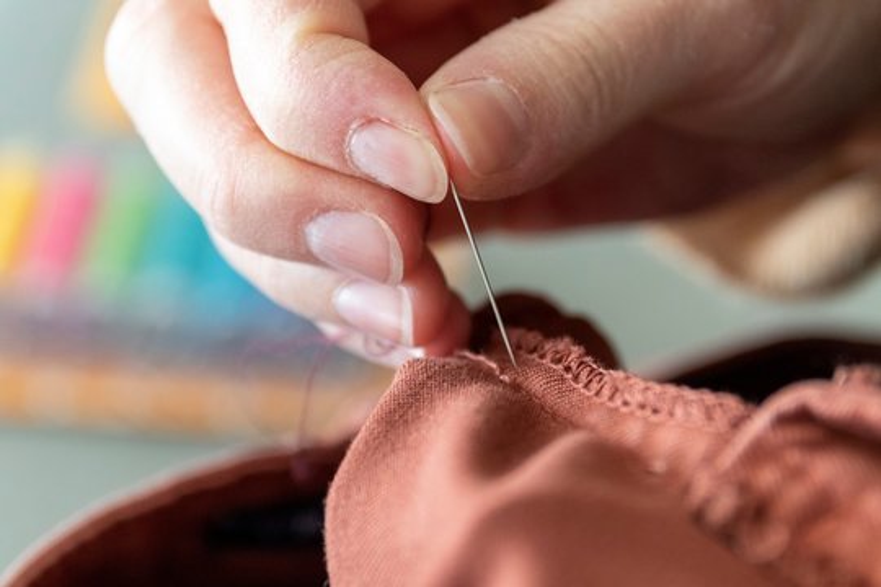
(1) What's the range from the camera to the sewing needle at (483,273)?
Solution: 0.218 meters.
